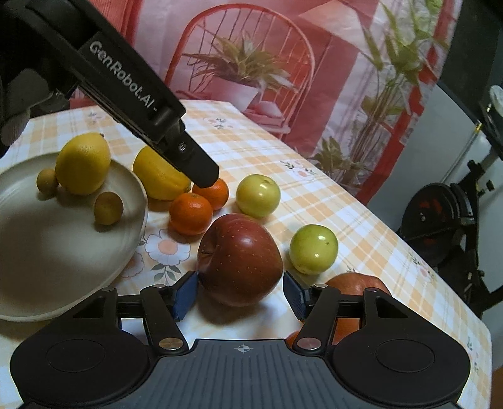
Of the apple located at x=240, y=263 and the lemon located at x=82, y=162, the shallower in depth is the apple.
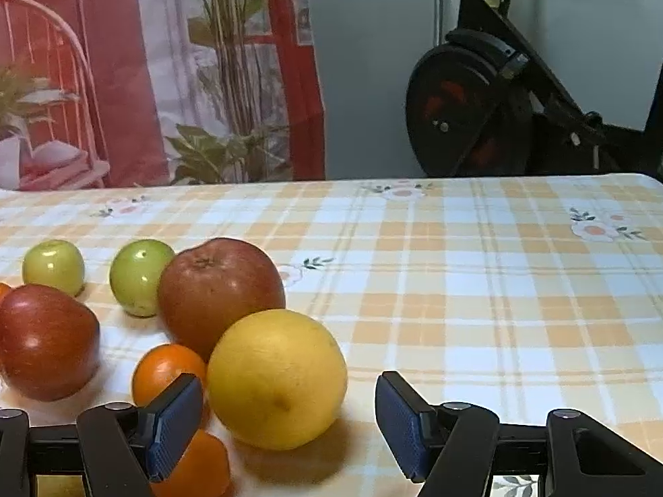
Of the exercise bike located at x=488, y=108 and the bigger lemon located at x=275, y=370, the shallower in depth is the bigger lemon.
